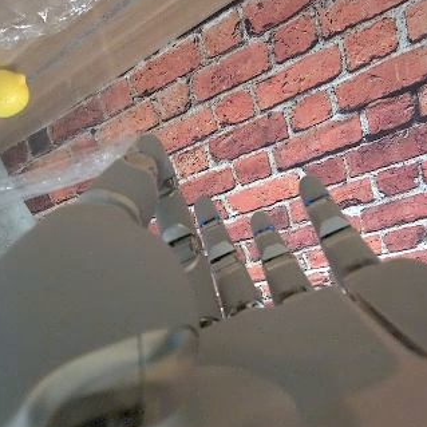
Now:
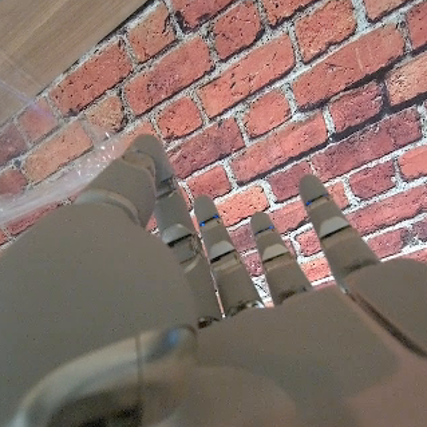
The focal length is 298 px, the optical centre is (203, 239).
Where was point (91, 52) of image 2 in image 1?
[170, 46]
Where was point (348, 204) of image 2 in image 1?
[373, 198]
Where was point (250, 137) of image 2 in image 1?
[294, 130]
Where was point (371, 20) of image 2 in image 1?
[411, 41]
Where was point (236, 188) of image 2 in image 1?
[275, 173]
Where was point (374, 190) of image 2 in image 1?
[397, 188]
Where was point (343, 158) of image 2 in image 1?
[373, 157]
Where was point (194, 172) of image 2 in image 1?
[241, 155]
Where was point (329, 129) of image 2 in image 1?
[364, 130]
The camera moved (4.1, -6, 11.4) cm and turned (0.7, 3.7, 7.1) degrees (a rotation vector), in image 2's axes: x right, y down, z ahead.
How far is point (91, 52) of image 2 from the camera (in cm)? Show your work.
Match in image 1: (170, 46)
Lens distortion: small, but non-square pixels can throw off triangulation
Depth by eye ≈ 56.5 cm
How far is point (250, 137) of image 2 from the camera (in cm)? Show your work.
Match in image 1: (294, 130)
Lens distortion: small, but non-square pixels can throw off triangulation
Depth by eye ≈ 58.2 cm
